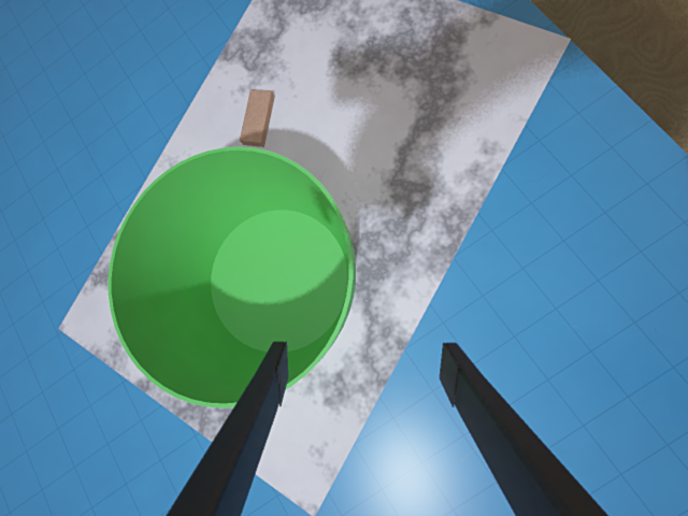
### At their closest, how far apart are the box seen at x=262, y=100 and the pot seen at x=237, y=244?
7 centimeters

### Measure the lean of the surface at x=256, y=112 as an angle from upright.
90 deg

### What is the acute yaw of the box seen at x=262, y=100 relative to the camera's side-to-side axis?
80 deg

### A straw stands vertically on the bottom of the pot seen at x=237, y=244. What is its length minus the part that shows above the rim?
11 centimeters

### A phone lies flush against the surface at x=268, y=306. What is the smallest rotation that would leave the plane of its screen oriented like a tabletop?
0 deg

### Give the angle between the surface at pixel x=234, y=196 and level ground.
80 deg

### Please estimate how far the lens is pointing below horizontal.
79 deg

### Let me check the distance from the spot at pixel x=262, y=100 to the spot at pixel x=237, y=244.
16 centimeters

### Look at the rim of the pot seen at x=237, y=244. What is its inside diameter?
18 centimeters

